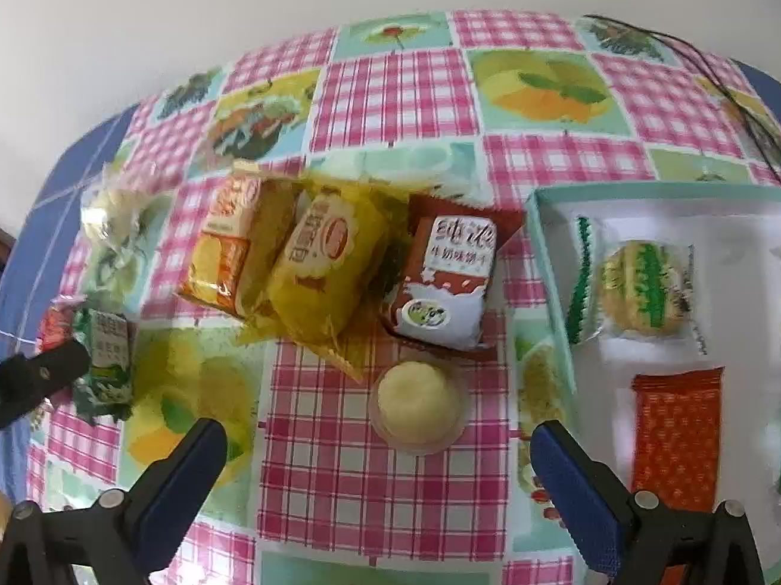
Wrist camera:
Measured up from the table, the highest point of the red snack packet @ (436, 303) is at 25 mm.
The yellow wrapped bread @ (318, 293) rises 47 mm from the table.
